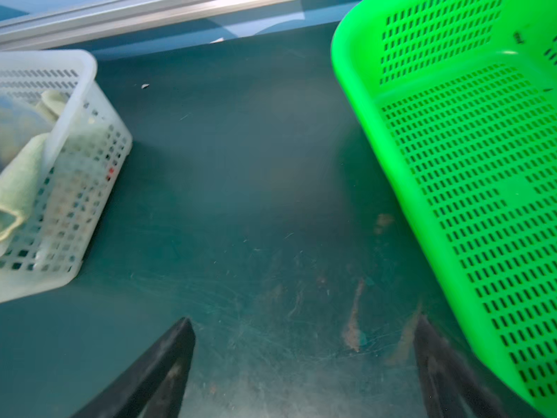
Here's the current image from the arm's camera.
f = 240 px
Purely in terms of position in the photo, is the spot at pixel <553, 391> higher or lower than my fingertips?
lower
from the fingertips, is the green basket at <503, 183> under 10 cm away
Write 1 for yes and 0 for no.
0
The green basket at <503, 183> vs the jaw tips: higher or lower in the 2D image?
higher
